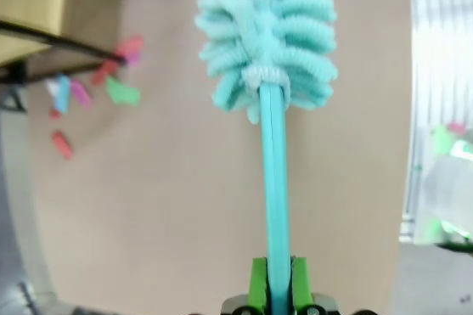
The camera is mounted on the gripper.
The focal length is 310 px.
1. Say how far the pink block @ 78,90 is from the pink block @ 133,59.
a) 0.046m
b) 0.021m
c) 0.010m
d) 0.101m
d) 0.101m
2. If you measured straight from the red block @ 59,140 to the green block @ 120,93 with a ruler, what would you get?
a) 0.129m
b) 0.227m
a) 0.129m
